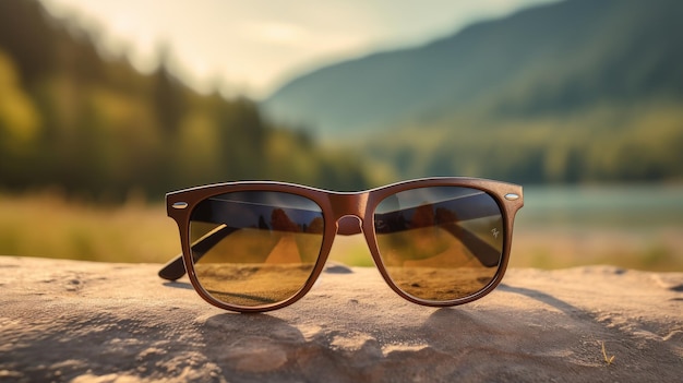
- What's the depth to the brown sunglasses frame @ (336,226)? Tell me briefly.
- Its depth is about 0.269 m.
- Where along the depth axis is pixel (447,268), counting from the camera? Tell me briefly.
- Maybe 0.278 m.
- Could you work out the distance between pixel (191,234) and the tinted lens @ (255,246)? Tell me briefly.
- approx 0.026 m
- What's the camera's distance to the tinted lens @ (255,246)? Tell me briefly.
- Somewhere near 0.267 m.
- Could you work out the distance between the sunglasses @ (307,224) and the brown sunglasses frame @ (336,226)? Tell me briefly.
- approx 0.012 m
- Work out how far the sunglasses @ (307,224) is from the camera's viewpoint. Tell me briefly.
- The sunglasses @ (307,224) sits about 0.269 m away.
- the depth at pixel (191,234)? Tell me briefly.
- Pixel (191,234) sits about 0.261 m away.
